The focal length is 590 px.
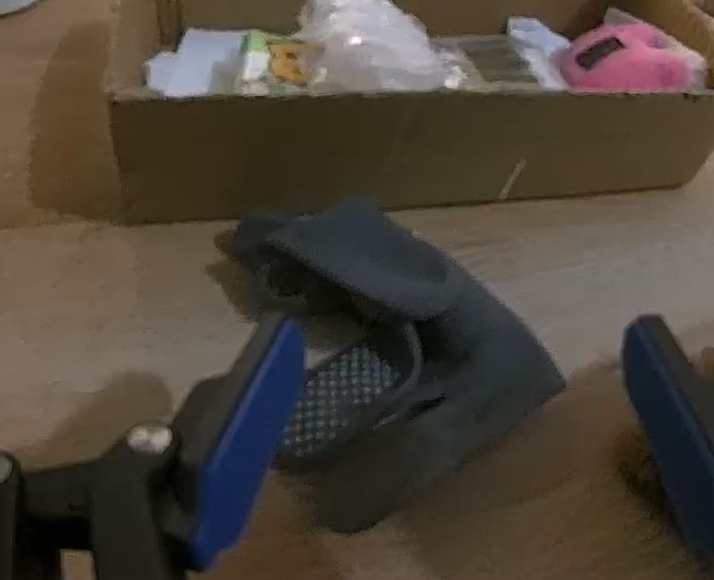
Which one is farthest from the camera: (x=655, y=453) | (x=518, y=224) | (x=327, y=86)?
(x=518, y=224)

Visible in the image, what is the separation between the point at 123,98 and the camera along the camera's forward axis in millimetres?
150

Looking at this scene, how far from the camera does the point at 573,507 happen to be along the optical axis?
6.55 inches

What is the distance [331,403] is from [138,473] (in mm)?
91

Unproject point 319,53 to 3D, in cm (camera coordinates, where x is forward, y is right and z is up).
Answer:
(17.9, -1.4, 7.6)

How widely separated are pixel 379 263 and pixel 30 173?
155 millimetres

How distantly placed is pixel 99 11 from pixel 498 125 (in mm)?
241

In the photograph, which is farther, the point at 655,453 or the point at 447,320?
the point at 447,320

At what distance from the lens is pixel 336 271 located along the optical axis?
168 millimetres

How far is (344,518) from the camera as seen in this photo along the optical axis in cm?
15.2

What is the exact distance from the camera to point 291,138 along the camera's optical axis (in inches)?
6.98

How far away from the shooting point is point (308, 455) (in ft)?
0.53

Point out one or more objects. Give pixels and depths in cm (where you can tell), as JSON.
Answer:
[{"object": "grey sock", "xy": [396, 325], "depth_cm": 17.7}, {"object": "clear plastic bag", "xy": [358, 30]}, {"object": "pink plush", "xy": [620, 59], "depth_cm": 23.1}, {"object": "open cardboard box", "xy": [425, 154], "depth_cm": 19.7}]

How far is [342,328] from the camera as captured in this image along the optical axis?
0.643 ft

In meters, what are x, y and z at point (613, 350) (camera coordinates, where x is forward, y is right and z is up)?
(0.201, 0.093, -0.025)

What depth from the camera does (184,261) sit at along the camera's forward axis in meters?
0.20

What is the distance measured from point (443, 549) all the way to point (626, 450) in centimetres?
7.1

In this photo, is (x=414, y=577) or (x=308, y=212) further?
(x=308, y=212)
